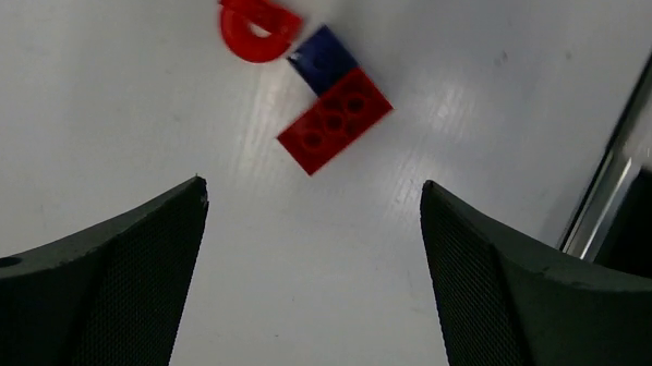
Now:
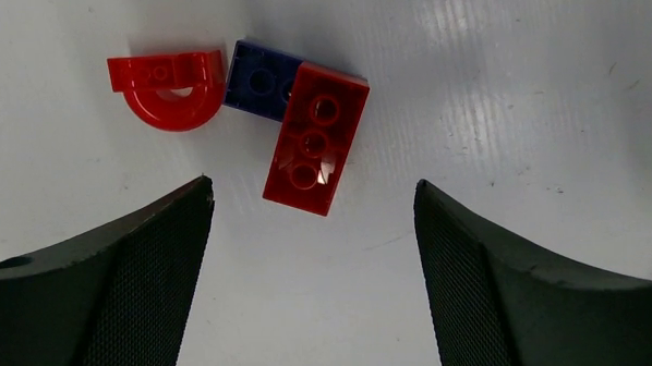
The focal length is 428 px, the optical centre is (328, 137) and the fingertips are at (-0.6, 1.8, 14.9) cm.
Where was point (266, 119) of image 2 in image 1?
[309, 88]
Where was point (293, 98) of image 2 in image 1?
[338, 86]
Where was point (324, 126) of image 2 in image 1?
[347, 115]
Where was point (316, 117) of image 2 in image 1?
[346, 106]
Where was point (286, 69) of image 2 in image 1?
[343, 62]
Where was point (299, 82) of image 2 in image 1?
[349, 77]
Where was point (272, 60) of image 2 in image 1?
[338, 51]
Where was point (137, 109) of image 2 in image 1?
[224, 24]
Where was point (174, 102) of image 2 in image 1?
[252, 36]
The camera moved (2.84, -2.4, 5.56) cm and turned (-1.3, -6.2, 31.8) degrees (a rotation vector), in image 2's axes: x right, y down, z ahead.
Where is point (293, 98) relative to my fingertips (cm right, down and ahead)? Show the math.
In image 1: (338, 86)
Lens distortion: small
With the camera's turn undone = (338, 86) rotated by (1.3, 6.2, -31.8) degrees = (351, 66)
Disparity in x = 351 - 293 = 58 px
Pixels from centre = 351 - 328 = 23 px
Depth = (focal length × move right - pixels from centre × move ahead) / disparity = (428 × 2.84 - 23 × 5.56) / 58 = (1215.52 - 127.88) / 58 = 1087.64 / 58 = 18.8 cm
Right of the camera = (x - centre x) × depth / focal length = (293 - 328) × 18.8 / 428 = -1.5 cm
Down from the camera = (y - centre y) × depth / focal length = (98 - 137) × 18.8 / 428 = -1.7 cm
Offset = (right, down, depth) - fingertips = (-1.5, -1.7, 18.8) - (-0.6, 1.8, 14.9) = (-0.9, -3.5, 3.9) cm
Is that point where the fingertips would close? no
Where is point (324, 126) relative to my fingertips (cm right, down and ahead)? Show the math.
In image 1: (347, 115)
Lens distortion: small
With the camera's turn undone = (347, 115) rotated by (1.3, 6.2, -31.8) degrees = (374, 86)
Disparity in x = 374 - 324 = 50 px
Pixels from centre = 374 - 328 = 46 px
Depth = (focal length × move right - pixels from centre × move ahead) / disparity = (428 × 2.84 - 46 × 5.56) / 50 = (1215.52 - 255.76) / 50 = 959.76 / 50 = 19.2 cm
Right of the camera = (x - centre x) × depth / focal length = (324 - 328) × 19.2 / 428 = -0.2 cm
Down from the camera = (y - centre y) × depth / focal length = (126 - 137) × 19.2 / 428 = -0.5 cm
Offset = (right, down, depth) - fingertips = (-0.2, -0.5, 19.2) - (-0.6, 1.8, 14.9) = (0.4, -2.3, 4.3) cm
Is that point where the fingertips would close? no
